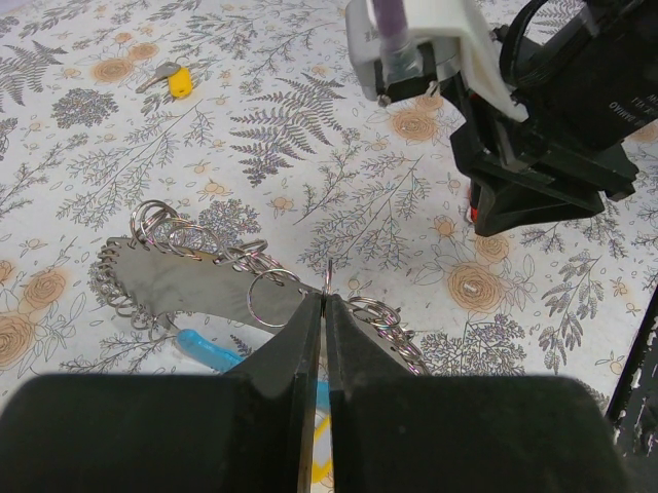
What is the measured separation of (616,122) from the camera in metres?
0.163

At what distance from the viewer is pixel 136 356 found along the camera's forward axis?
25.8 centimetres

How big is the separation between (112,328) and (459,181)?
0.290 m

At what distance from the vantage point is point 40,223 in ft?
1.013

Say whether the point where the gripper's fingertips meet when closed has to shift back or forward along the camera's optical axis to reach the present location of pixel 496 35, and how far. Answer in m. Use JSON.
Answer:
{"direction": "forward", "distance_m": 0.029}

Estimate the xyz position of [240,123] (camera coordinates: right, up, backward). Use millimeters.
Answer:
(-85, 120, -371)

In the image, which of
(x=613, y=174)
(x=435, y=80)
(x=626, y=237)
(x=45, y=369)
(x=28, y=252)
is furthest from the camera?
(x=626, y=237)

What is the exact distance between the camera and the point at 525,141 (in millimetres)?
159

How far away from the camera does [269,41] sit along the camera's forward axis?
44.1 centimetres

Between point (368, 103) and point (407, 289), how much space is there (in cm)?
20.2

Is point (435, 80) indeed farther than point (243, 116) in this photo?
No

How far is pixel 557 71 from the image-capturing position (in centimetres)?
16.5

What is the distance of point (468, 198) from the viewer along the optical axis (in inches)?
13.13

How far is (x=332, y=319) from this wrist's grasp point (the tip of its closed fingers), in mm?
34

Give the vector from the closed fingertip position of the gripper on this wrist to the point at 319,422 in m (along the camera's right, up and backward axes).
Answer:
(-0.004, -0.085, -0.091)

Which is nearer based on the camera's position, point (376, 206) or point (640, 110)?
point (640, 110)

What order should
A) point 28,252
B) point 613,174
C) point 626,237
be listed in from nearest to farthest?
point 613,174
point 28,252
point 626,237

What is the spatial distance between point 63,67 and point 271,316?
39.5cm

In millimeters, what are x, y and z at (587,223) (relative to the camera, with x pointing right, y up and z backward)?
(209, 23, -323)

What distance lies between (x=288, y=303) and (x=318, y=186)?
170 mm

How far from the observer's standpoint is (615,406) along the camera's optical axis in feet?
0.817

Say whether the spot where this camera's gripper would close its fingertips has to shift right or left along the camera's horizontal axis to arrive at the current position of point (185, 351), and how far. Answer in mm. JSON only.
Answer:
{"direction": "left", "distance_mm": 91}

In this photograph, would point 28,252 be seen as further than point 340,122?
No

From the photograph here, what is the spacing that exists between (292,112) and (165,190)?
0.140 metres

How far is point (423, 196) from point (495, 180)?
13.4 centimetres

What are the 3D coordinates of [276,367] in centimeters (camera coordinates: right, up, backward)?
(-1.1, -2.3, -8.1)

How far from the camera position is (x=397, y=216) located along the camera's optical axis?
32.2cm
